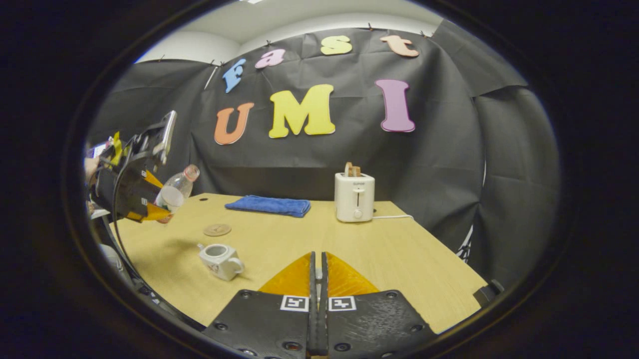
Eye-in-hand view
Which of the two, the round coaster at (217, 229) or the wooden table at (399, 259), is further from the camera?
The round coaster
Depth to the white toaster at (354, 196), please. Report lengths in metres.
About 0.475 m
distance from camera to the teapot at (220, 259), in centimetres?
About 18.1 cm
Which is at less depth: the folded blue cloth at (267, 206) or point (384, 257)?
Point (384, 257)
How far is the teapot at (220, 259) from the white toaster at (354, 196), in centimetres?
About 39.8 cm
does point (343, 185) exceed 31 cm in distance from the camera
Yes
